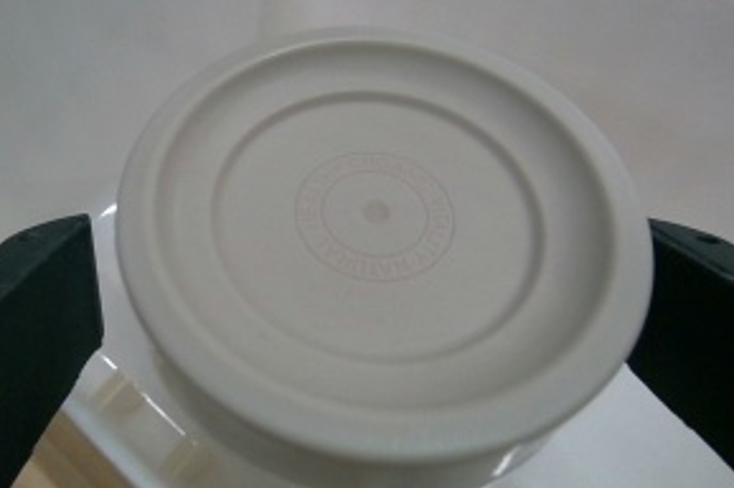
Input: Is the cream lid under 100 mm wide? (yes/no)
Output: Yes.
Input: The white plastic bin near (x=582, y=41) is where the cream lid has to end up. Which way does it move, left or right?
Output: right
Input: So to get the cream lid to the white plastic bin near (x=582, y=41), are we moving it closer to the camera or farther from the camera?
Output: farther
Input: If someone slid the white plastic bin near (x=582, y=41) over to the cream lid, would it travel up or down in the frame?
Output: down
